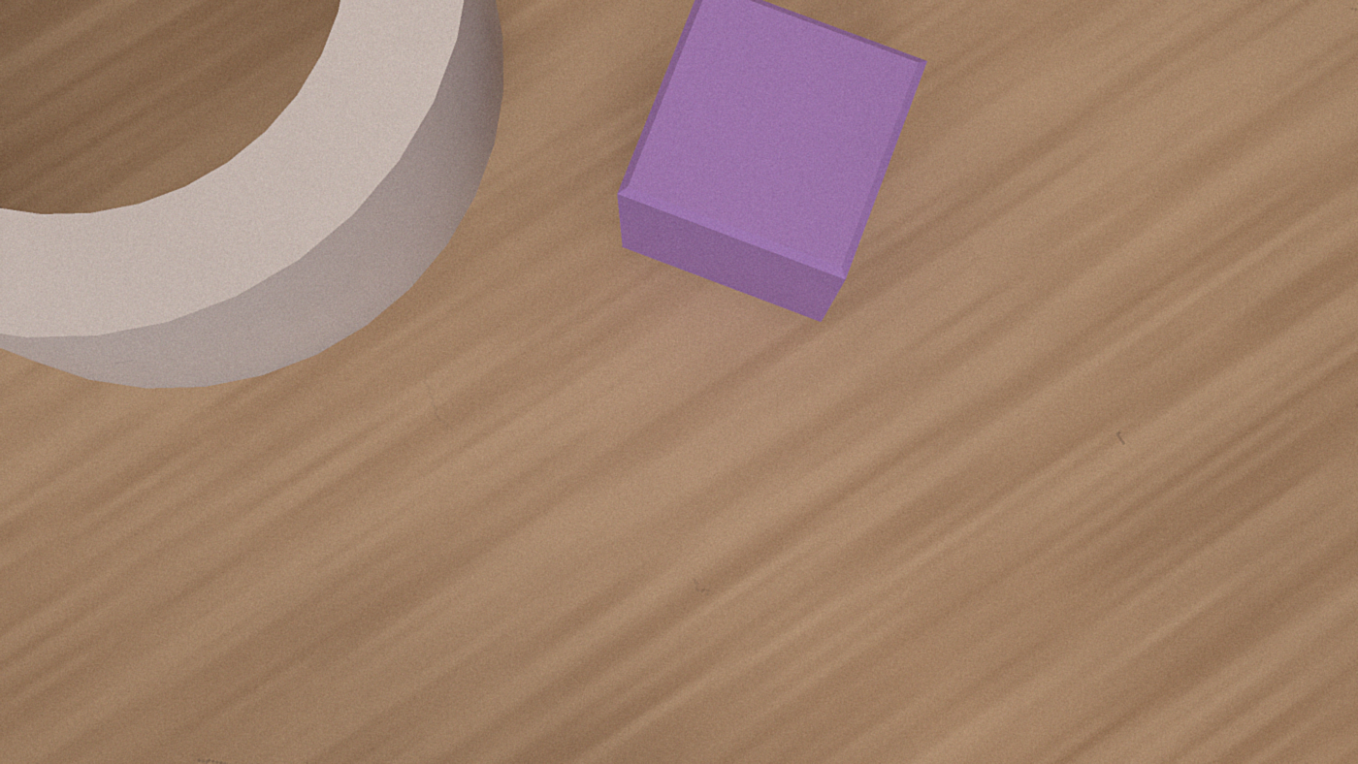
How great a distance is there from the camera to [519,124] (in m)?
0.256

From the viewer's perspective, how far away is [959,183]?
0.256 m

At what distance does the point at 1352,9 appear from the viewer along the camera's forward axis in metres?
0.261

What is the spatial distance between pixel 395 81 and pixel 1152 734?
156 mm

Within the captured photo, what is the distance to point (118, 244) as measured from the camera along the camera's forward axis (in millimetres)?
203

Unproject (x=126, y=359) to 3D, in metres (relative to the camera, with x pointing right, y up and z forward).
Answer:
(-0.081, 0.003, 0.220)

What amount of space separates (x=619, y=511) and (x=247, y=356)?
0.064 m

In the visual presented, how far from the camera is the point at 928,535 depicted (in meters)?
0.247

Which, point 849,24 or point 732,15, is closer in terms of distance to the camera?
point 732,15

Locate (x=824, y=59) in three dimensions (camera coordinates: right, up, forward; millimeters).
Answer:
(22, 48, 221)

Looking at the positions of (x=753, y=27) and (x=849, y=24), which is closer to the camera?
(x=753, y=27)

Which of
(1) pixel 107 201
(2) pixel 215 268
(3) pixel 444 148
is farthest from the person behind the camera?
(1) pixel 107 201

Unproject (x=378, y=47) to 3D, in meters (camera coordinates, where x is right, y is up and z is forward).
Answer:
(-0.042, 0.046, 0.208)

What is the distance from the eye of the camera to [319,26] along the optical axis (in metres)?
0.258

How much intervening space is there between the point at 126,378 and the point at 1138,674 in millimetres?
169

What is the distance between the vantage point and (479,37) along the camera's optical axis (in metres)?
0.226

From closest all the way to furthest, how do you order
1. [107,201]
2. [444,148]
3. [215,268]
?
[215,268] → [444,148] → [107,201]

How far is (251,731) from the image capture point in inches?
9.48

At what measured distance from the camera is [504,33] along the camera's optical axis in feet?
0.848

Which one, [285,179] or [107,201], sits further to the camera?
[107,201]

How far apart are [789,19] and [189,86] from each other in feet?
0.347

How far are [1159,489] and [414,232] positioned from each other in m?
0.128

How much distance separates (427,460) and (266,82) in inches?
2.79
